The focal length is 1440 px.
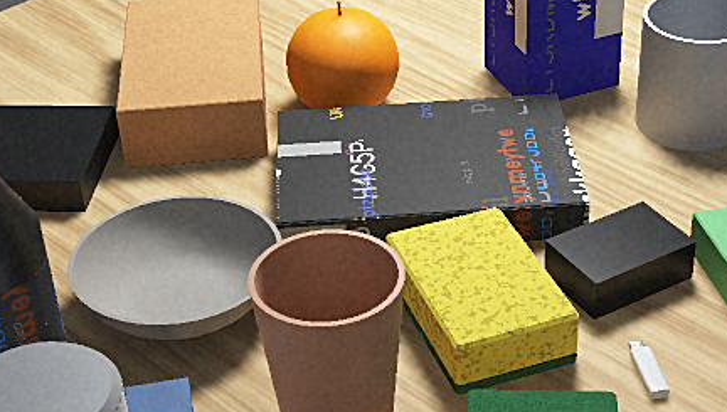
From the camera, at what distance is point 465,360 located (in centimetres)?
75.5

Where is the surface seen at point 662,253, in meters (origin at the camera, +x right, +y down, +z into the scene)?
(0.171, 0.027, 0.819)

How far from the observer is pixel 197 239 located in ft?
2.87

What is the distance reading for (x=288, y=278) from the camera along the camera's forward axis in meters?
0.71

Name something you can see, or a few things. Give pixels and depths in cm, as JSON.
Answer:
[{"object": "cup", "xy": [332, 359], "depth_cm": 66.3}, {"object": "box", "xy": [37, 152], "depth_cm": 94.4}]

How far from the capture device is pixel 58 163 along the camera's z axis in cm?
93.1

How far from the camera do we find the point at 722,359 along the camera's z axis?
0.78 meters

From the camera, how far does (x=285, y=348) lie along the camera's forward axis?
0.67 meters

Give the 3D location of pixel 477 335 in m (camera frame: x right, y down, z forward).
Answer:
(0.060, 0.068, 0.756)

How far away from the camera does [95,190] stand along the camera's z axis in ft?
3.11

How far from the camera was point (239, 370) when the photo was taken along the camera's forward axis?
2.607ft
